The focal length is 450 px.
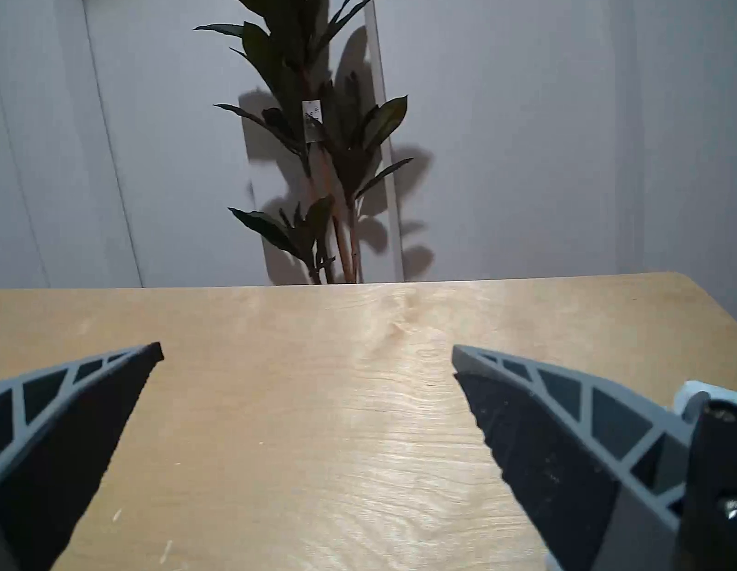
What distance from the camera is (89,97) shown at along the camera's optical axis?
1.727 m

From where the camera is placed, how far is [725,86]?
1.197 m

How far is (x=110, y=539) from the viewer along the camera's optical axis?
0.255 m

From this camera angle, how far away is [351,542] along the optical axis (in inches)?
9.94

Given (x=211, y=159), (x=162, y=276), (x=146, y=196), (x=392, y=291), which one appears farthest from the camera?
(x=162, y=276)

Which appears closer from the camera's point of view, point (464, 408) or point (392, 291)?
point (464, 408)

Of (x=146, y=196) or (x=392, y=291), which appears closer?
(x=392, y=291)

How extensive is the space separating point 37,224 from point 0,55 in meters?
0.804

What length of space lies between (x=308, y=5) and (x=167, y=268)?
140.0cm

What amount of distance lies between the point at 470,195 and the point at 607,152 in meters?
0.482

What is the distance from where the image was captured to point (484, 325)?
0.466 meters

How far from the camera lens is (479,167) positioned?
5.276ft

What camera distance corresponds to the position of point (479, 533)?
0.250 meters

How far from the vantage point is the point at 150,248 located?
202.4 centimetres

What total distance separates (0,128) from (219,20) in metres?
1.148

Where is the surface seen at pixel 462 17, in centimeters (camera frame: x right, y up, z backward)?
(33.8, 90.3, -142.7)

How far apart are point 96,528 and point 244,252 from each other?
172.9 cm

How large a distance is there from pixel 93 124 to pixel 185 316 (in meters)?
1.709

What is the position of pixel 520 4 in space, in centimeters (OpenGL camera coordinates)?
(52.5, 91.9, -137.8)

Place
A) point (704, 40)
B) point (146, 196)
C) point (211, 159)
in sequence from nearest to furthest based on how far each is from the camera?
1. point (704, 40)
2. point (211, 159)
3. point (146, 196)

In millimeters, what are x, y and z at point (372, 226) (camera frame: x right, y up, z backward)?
(21, 199, -1568)

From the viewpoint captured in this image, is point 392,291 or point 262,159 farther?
point 262,159

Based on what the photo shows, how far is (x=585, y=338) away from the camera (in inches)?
16.52
